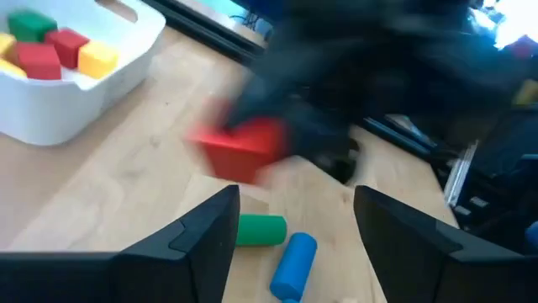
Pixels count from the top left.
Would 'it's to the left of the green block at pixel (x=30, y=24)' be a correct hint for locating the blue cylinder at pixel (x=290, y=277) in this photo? no
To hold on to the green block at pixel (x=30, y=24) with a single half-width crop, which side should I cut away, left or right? right
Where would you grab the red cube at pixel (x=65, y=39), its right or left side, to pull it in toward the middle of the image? right
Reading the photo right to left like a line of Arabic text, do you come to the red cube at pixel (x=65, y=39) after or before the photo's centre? after
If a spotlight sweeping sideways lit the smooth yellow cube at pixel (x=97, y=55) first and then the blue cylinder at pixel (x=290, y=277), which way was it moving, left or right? right
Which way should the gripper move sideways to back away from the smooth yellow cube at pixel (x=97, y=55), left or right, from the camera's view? right
